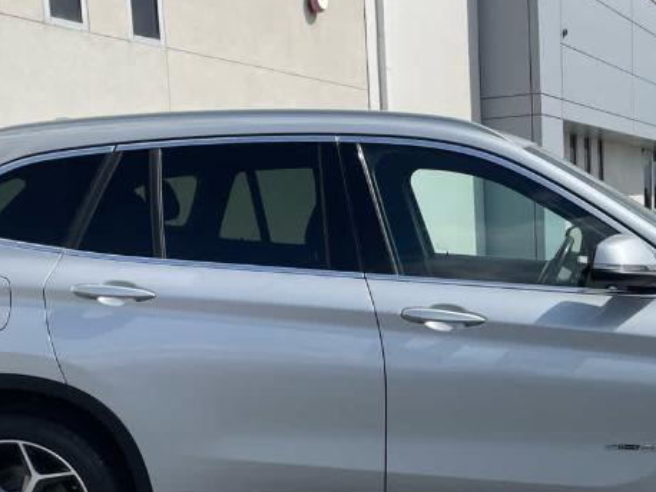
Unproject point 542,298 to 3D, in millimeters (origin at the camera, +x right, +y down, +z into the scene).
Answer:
(753, 181, 3807)

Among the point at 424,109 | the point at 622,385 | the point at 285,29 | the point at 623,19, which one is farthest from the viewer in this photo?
the point at 623,19

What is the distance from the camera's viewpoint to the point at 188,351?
157 inches

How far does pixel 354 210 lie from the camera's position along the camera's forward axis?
4095mm

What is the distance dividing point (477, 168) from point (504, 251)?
1.09 feet

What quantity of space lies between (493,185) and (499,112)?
16.4 metres

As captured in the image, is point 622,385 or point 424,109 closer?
point 622,385

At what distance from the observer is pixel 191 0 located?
11.7m

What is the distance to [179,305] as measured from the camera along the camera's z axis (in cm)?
405

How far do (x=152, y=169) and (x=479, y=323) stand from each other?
1.41 metres

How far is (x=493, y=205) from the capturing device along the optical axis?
4044 mm

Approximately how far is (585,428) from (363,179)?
4.05ft

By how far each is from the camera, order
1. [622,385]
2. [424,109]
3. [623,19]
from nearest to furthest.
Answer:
1. [622,385]
2. [424,109]
3. [623,19]

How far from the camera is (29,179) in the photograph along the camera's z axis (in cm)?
439

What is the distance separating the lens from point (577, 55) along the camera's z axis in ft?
73.5

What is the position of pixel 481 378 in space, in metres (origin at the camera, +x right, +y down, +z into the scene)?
(0.54, 0.46, 3.77)

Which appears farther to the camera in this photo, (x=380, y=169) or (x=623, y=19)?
(x=623, y=19)

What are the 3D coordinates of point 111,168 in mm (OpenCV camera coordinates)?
(-818, -290, 4350)

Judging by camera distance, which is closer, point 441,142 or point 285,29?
point 441,142

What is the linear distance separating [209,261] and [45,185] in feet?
2.44

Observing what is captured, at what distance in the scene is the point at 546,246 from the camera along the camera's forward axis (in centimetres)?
393

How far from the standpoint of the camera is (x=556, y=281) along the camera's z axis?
386 cm

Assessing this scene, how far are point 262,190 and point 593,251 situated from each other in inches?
49.9
